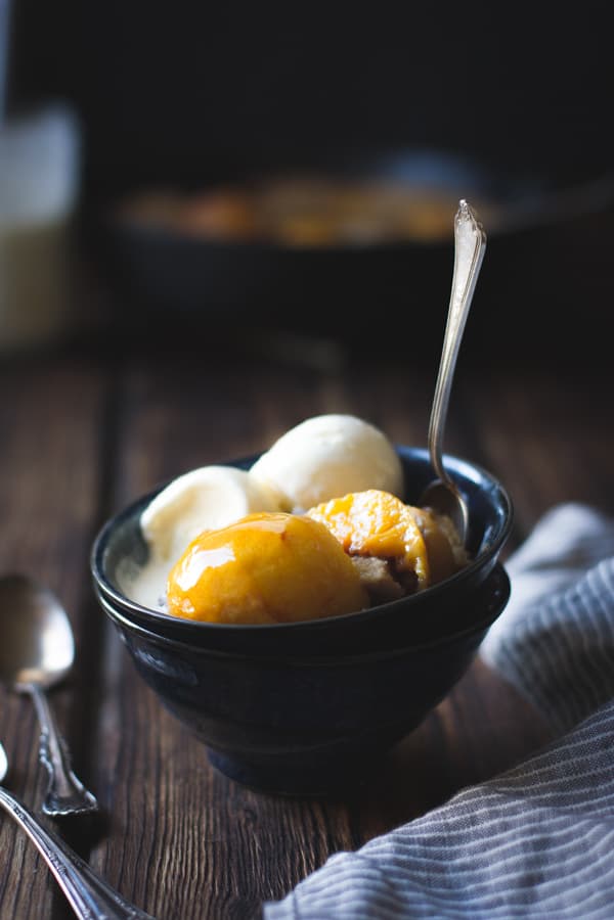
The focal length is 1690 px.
Q: Is the scoop of vanilla ice cream located at (327, 461) more than 100 centimetres from where the picture was taken?
A: no
Q: As seen in the photo, which lies farther from the camera: point (612, 735) or point (107, 648)?
A: point (107, 648)
Q: Work out how far the bowl base is from the camera's viewpoint.
A: 50.9 centimetres
Q: What's the range from the camera to point (576, 641)?
A: 56.2 centimetres
